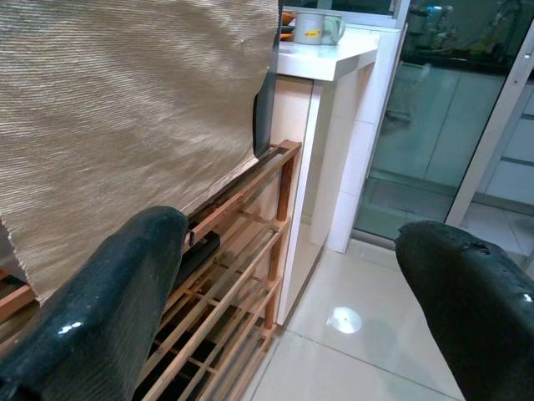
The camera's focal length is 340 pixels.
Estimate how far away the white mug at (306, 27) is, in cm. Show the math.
Actual size: about 7.1 cm
Edges: (295, 26), (322, 30)
Size in the image = sqrt((322 - 295)^2 + (30 - 26)^2) = 27 px
Depth = focal length * actual size / size in the image = 340 * 7.1 / 27 = 89.4 cm
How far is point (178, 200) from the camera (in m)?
0.355
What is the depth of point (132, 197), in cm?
28.4
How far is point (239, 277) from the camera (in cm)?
66.9
